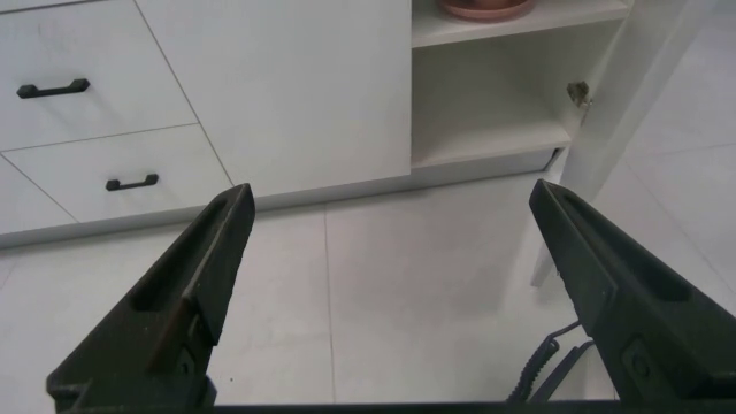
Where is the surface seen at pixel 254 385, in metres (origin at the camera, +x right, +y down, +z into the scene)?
(-0.208, 0.327, 0.701)

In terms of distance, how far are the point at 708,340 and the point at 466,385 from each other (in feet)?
2.25

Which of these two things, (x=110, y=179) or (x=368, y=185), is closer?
(x=110, y=179)

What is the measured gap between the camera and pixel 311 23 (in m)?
0.57

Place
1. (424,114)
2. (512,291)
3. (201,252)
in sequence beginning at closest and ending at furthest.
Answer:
(201,252)
(512,291)
(424,114)

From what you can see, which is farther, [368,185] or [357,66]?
[368,185]

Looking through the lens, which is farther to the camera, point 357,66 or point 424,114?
point 424,114

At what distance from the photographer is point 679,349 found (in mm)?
66

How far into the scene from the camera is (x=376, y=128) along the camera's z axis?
740mm

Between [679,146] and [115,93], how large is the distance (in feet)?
4.50

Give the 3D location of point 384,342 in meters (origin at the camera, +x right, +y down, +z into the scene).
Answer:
(0.038, 0.255, 0.734)

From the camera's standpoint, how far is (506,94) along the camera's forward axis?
98.6 centimetres

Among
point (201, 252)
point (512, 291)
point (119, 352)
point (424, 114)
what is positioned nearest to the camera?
point (119, 352)

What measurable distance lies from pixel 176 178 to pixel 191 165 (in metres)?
0.05

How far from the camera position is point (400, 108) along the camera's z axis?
0.71 metres

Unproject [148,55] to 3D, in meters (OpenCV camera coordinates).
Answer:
(-0.336, -0.243, 0.575)

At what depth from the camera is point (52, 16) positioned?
1.702 feet

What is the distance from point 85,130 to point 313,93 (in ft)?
1.36

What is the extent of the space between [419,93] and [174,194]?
660mm

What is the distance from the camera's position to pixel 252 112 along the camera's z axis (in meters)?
0.68

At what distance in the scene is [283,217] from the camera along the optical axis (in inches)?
36.93

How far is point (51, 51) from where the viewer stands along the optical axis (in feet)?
1.82

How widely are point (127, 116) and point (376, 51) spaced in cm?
44.9
